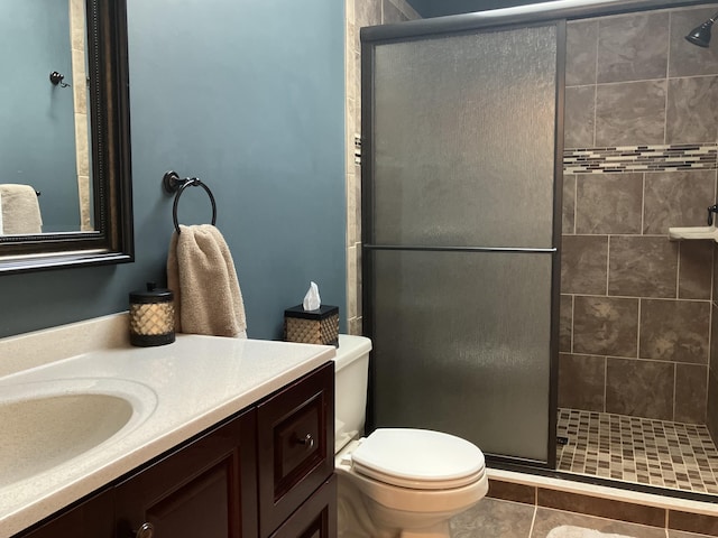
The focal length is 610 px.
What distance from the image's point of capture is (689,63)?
3.06m

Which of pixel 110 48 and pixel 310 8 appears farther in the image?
pixel 310 8

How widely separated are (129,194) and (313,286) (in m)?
0.85

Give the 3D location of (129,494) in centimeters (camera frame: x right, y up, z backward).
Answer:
(-29, -29, -78)

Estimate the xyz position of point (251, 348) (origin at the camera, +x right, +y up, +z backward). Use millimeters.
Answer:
(-236, -174, -1338)

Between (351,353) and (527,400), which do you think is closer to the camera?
(351,353)

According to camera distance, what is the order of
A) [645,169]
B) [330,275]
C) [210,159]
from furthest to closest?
[645,169], [330,275], [210,159]

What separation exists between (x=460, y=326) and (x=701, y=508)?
110 cm

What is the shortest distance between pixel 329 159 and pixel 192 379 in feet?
4.76

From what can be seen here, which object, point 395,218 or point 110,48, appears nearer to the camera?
point 110,48

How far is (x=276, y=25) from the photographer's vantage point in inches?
78.8

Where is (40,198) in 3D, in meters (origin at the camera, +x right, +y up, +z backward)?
(-0.64, 0.14, -1.21)

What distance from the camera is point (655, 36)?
3.11m

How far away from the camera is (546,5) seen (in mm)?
2338

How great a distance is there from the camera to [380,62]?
267cm

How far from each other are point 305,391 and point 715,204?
2.68 m

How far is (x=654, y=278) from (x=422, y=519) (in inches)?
82.2

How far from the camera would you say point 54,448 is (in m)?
1.03

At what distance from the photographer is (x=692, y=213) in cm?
311

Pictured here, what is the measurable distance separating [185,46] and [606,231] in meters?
2.49

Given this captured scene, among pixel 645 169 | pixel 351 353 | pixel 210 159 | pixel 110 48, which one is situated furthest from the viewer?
pixel 645 169

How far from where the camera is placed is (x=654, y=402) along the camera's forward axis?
129 inches

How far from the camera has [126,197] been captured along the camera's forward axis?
1.37m
